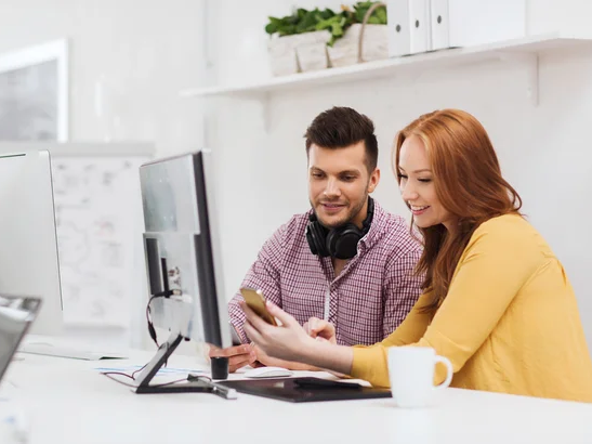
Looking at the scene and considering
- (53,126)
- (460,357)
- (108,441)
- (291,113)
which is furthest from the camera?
(53,126)

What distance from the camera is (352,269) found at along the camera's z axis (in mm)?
2520

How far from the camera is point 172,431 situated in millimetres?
1365

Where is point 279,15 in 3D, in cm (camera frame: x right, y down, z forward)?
(-7, -84, 388)

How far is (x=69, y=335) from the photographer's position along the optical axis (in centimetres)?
379

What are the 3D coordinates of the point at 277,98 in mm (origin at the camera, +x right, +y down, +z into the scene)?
(-75, -504, 3874)

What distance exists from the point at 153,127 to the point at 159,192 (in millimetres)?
2772

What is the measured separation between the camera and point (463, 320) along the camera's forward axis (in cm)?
177

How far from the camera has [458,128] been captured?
1914 mm

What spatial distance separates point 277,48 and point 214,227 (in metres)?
2.05

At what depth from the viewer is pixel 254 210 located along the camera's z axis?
4.02 metres

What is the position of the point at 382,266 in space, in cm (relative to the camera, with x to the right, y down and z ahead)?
(22, 12, 247)

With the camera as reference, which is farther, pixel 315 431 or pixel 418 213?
pixel 418 213

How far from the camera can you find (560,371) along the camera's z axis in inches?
72.1

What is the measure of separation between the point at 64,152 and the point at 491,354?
2.41 m

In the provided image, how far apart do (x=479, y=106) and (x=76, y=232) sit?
66.1 inches

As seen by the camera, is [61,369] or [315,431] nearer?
[315,431]

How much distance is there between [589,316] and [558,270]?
3.13 ft

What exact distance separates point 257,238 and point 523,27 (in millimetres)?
1577

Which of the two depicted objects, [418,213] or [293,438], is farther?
[418,213]

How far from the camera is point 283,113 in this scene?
3.85m

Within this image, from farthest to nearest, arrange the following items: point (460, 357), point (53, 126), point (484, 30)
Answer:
point (53, 126) > point (484, 30) > point (460, 357)

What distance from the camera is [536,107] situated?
9.39 feet
